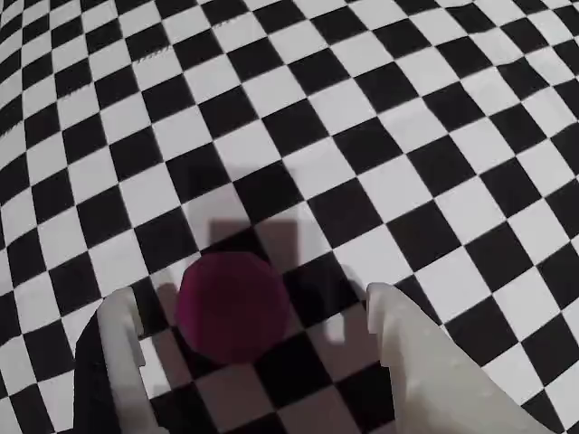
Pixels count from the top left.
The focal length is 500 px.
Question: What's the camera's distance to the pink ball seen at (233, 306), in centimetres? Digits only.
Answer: 13.2

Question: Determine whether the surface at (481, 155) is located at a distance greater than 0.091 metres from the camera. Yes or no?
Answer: yes

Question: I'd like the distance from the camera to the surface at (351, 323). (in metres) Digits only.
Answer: 0.157

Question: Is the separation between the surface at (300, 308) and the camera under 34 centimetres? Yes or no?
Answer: yes

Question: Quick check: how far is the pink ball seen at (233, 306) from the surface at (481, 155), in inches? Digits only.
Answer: 4.3

